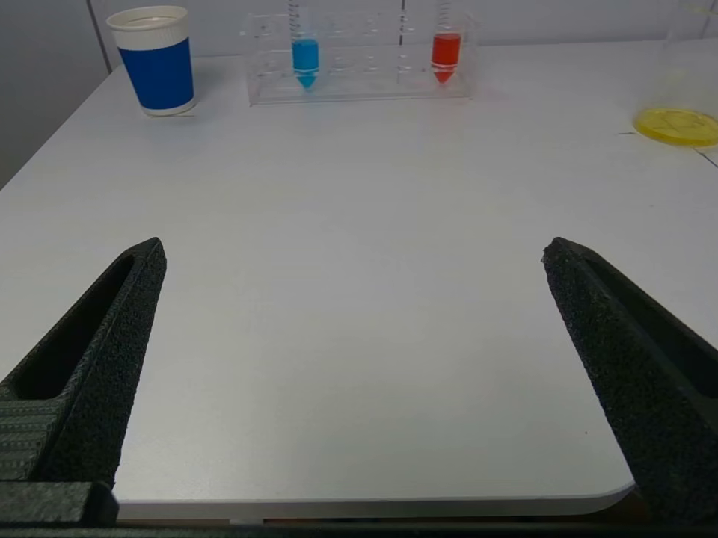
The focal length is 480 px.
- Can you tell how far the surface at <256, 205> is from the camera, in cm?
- 37.6 cm or so.
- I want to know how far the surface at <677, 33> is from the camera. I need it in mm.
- Looks like 435 mm.
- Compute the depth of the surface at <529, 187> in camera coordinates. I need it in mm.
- Roughly 402 mm from the viewpoint.
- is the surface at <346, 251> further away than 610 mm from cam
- Nope
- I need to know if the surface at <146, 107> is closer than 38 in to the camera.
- Yep
